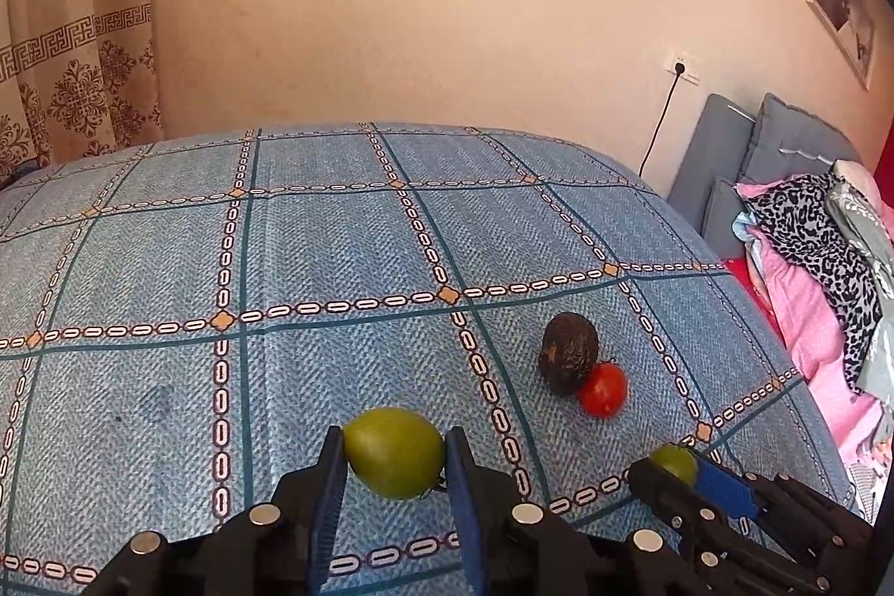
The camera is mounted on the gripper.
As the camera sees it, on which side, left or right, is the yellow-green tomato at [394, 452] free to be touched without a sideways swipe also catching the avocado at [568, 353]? left
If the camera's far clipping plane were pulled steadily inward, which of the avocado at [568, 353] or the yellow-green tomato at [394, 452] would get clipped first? the avocado
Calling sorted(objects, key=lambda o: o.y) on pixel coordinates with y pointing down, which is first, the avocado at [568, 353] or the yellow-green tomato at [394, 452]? the avocado
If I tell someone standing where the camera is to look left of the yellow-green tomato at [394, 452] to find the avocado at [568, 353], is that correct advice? no
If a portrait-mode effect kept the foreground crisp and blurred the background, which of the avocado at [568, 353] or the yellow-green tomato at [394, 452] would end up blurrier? the avocado
